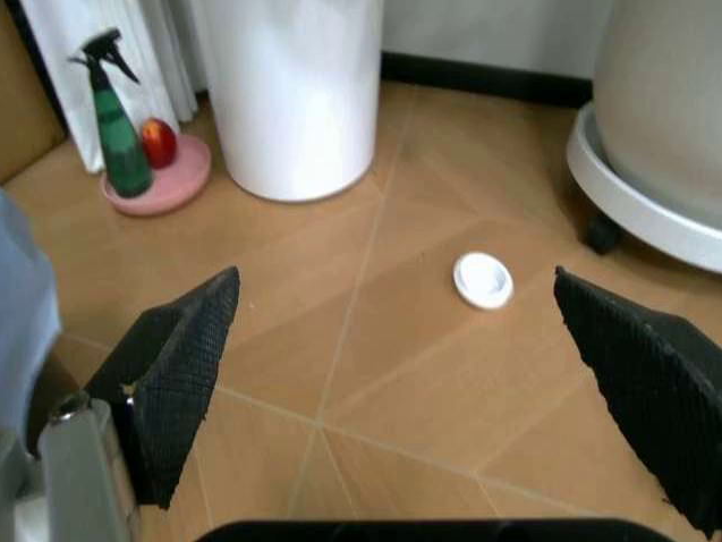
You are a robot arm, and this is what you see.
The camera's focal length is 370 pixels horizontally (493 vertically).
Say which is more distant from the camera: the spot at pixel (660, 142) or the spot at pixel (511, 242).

The spot at pixel (511, 242)

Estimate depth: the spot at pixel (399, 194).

Approximately 0.768 m

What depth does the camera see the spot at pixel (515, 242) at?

Approximately 0.688 m

